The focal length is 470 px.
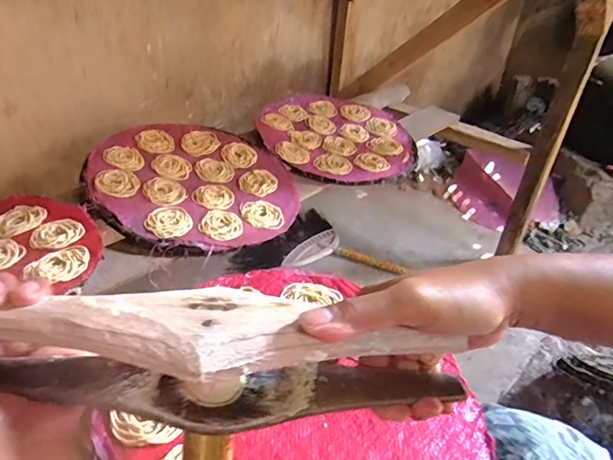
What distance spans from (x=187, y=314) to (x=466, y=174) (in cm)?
149.9

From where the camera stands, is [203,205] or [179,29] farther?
[179,29]

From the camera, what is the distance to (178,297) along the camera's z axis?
0.870ft

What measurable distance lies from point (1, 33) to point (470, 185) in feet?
4.410

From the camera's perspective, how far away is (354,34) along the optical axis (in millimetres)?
1346

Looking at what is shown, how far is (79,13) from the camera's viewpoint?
2.845ft

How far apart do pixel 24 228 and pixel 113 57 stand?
0.482 m

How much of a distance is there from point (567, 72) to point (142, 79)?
2.887 feet

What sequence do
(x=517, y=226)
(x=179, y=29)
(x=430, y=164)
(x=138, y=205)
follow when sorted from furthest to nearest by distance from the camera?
(x=430, y=164)
(x=517, y=226)
(x=179, y=29)
(x=138, y=205)

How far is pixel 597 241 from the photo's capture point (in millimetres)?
1435

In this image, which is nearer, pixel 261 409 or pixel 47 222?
pixel 261 409

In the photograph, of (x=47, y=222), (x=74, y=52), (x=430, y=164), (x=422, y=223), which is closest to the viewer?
(x=47, y=222)

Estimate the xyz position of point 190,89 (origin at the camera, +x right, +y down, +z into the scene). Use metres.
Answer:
(-0.278, -0.335, 1.100)

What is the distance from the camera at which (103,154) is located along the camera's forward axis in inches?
31.24

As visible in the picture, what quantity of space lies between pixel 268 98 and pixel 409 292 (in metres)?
1.117

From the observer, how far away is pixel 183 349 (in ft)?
0.772

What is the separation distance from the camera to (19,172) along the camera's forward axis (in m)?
0.904

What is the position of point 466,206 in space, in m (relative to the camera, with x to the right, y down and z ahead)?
(0.519, -0.076, 1.542)

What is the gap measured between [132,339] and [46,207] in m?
0.517

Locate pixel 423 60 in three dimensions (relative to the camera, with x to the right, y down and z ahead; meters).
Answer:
(0.424, -0.618, 1.716)

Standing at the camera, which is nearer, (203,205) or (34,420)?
(34,420)

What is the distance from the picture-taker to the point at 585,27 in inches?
36.06

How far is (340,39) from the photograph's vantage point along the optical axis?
133.1cm
